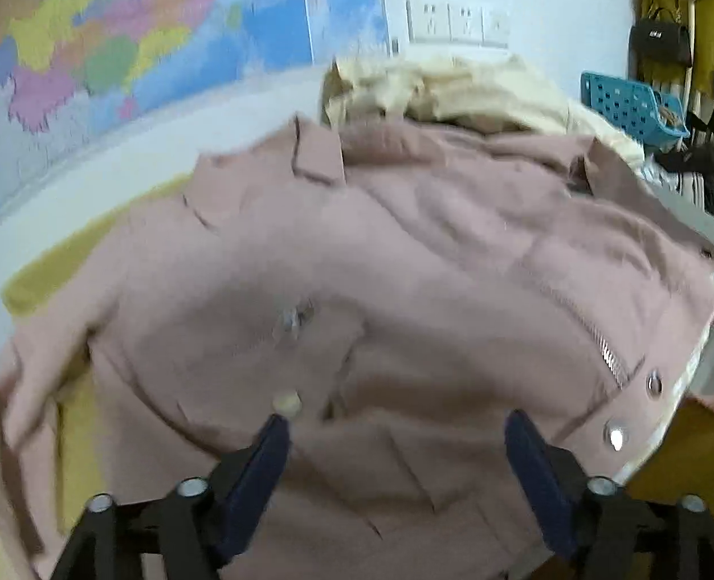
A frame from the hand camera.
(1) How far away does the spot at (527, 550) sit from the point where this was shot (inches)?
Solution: 3.7 in
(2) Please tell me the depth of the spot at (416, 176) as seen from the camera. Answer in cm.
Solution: 36.3 cm
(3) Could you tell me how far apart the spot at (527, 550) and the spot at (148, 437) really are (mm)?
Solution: 195 mm
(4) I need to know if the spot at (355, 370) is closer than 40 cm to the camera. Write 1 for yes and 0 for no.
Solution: 1
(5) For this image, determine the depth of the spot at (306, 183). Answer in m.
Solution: 0.402 m
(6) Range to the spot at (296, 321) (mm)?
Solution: 216 mm
